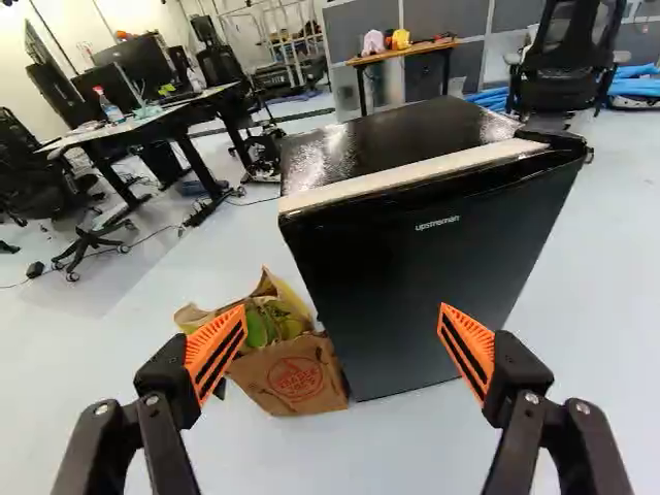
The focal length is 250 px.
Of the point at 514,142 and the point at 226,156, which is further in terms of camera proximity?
the point at 226,156

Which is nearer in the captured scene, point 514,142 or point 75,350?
point 514,142

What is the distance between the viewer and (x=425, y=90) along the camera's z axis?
8.863ft

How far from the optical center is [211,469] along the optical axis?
2.616 ft

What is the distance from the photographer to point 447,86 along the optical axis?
8.288 feet

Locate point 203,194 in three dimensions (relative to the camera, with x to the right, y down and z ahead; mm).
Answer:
(-1354, -634, 2429)

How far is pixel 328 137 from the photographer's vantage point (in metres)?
0.556

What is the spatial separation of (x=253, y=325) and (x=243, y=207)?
1.362 meters

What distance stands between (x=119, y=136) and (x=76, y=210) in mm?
750

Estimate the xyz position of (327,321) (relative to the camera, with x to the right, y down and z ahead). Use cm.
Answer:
(-2.7, 12.9, 50.5)

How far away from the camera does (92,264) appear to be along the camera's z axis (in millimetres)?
1885

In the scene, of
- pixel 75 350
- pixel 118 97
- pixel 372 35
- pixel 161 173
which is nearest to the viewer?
pixel 75 350

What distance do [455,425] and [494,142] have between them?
0.816 m

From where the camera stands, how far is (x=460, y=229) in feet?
1.295

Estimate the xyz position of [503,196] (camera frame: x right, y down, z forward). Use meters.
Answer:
(0.244, -0.092, 0.365)

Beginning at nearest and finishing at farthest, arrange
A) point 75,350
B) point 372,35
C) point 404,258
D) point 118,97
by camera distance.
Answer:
point 404,258, point 75,350, point 118,97, point 372,35

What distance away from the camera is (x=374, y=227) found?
1.193 ft

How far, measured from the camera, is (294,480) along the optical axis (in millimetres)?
745

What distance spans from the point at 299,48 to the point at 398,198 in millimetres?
6953

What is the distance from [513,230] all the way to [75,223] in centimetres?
254.5

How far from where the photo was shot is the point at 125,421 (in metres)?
0.101

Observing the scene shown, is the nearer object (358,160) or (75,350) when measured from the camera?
(358,160)

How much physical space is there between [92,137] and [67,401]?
1415 millimetres
